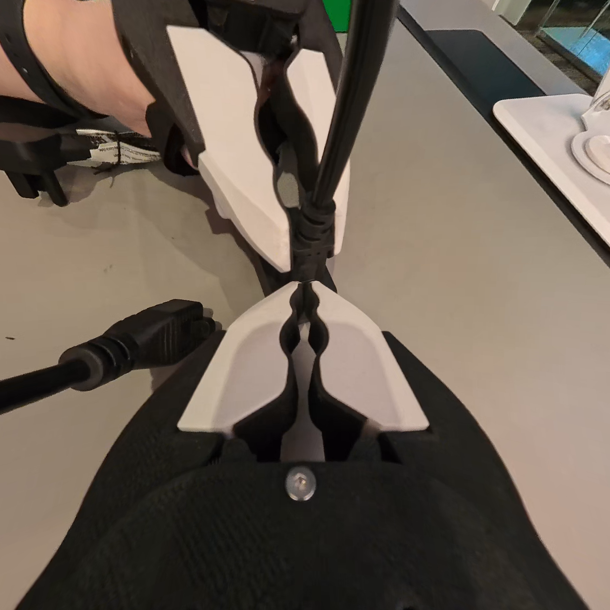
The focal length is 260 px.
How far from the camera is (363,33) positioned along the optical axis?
0.162 feet

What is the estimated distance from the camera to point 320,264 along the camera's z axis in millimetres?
128

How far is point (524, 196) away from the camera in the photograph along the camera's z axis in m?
0.236

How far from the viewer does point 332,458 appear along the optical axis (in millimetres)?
136

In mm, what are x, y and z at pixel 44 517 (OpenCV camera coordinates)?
(-117, 96, 115)

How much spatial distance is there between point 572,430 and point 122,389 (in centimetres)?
26.3

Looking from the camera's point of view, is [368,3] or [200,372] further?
[200,372]

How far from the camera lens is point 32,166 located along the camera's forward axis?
0.159 meters

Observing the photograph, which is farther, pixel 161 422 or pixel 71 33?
pixel 71 33

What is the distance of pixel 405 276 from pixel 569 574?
17.5cm

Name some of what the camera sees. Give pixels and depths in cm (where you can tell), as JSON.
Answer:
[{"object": "black power cord", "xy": [353, 98]}, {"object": "ribbed black plug", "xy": [313, 231], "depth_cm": 10.9}, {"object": "white tray", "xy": [544, 132], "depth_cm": 27.5}, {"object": "dark mat", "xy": [478, 66], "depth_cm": 32.7}, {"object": "white tag", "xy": [125, 151], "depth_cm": 19.4}, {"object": "black three-pin plug", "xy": [29, 165], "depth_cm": 15.8}]

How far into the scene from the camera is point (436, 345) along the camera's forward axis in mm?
169

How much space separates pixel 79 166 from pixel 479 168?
1.134 feet

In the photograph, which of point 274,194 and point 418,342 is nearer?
point 274,194

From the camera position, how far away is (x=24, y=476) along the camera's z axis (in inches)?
4.73

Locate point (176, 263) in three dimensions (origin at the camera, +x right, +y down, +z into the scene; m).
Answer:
(-0.087, -0.028, 0.173)

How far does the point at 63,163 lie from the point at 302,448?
239 millimetres

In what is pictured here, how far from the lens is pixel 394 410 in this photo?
68mm
